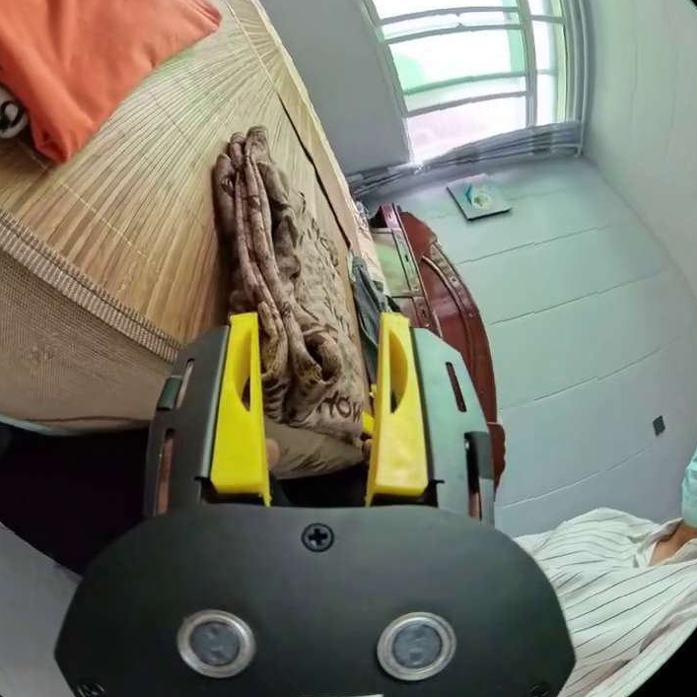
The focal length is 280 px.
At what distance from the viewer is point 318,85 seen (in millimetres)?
1768

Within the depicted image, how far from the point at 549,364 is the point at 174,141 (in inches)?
95.41

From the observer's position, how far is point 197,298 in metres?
0.204

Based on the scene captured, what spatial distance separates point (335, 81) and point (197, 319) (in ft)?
9.224

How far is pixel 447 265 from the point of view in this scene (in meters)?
2.345

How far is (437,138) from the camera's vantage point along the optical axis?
2557mm

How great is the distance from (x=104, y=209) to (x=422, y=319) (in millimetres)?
2041

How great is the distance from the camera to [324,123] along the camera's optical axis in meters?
2.116

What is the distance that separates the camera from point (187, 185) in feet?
0.672

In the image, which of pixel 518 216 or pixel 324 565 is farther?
pixel 518 216

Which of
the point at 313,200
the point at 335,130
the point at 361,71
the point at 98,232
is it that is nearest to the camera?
the point at 98,232

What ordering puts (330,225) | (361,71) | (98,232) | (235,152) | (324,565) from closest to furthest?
1. (324,565)
2. (98,232)
3. (235,152)
4. (330,225)
5. (361,71)

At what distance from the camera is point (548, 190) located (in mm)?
2409

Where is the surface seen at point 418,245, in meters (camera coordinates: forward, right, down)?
(2.482, 0.677, -0.948)

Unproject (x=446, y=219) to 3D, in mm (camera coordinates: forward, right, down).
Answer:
(2655, 1057, -1324)

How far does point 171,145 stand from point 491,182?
3494mm

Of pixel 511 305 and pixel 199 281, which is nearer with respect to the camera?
pixel 199 281

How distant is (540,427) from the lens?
5.664ft

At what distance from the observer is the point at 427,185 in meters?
2.885

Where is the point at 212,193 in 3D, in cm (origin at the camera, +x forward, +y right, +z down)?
(24.7, -14.5, -16.6)

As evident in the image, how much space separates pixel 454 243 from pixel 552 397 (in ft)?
5.393

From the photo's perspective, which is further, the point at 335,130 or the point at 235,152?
the point at 335,130

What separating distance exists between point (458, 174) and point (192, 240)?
138.17 inches
